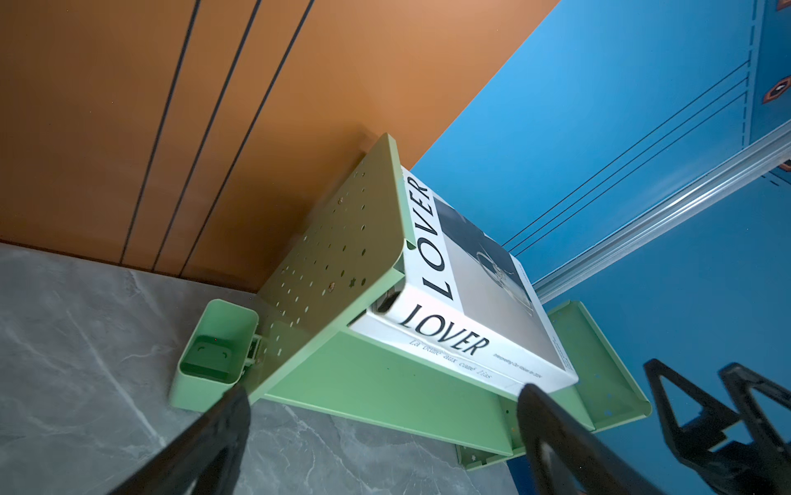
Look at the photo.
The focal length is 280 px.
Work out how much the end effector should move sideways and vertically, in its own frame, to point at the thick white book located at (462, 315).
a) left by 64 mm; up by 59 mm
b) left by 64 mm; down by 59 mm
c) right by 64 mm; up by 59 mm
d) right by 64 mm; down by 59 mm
d
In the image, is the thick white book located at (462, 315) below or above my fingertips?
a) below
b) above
b
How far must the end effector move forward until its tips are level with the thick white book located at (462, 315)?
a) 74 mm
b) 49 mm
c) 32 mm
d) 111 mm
d
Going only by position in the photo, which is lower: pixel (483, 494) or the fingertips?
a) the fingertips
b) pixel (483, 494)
b
